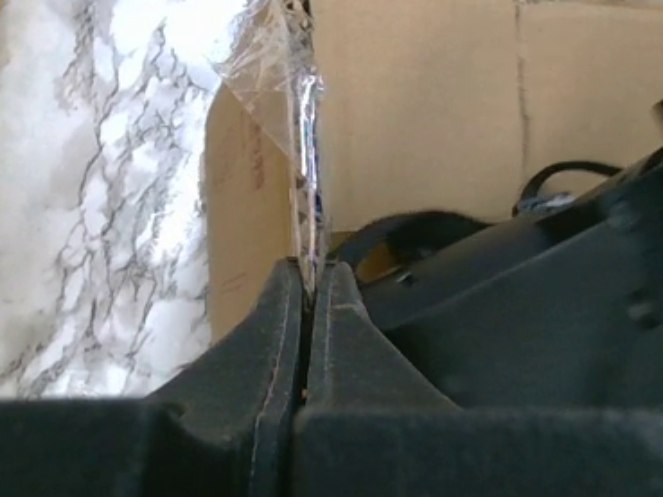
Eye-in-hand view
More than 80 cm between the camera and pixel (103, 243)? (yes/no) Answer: no
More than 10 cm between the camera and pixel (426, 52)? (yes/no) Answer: yes
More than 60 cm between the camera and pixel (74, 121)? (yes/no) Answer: no
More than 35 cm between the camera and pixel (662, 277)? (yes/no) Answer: no
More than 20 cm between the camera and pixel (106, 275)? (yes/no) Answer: yes
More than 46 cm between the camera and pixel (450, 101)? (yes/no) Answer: no
